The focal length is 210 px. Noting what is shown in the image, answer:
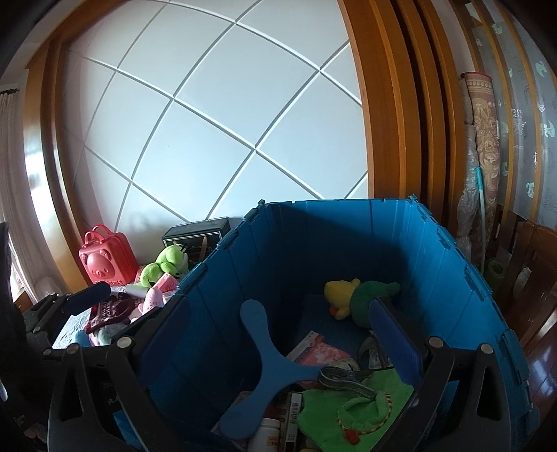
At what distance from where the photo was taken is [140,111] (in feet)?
2.170

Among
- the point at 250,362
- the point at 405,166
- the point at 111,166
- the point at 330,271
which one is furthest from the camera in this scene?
the point at 111,166

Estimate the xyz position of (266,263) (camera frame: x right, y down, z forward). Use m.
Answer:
(-0.029, 0.066, 0.500)

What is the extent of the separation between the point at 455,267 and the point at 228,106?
2.736 ft

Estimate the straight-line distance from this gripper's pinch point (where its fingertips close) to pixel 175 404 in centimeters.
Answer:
22.4

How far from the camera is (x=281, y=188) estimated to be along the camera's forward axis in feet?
2.746

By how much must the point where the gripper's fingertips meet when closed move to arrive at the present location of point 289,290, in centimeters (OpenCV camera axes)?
(3.2, 12.6, 48.8)

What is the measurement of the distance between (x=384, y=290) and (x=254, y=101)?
2.489ft

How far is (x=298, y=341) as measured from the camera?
475 millimetres

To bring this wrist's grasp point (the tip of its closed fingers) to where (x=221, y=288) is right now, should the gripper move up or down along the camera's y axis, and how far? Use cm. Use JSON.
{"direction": "down", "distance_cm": 4.7}

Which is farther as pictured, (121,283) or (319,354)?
(121,283)

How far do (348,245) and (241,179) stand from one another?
0.497m

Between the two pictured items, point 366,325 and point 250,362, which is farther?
point 366,325

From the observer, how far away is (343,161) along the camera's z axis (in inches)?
31.15

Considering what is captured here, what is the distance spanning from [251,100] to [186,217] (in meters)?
0.557

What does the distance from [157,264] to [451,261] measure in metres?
0.813

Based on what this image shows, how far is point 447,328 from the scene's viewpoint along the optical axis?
209 mm

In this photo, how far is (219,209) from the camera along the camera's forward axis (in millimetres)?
867

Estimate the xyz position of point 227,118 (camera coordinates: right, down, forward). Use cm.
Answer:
(-19.4, -44.5, 71.3)

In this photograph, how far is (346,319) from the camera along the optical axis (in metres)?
0.512

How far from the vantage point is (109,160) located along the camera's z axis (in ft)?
2.419

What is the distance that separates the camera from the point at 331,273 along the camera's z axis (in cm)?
58.5

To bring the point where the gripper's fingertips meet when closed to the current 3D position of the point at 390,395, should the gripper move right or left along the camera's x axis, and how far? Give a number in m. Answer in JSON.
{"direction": "right", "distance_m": 0.162}

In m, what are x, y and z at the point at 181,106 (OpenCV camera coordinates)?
(-0.387, -0.512, 0.676)

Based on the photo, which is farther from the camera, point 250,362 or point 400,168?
point 400,168

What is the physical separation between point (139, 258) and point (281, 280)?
2.731ft

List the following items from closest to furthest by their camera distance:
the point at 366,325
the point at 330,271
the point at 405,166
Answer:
the point at 366,325 → the point at 330,271 → the point at 405,166
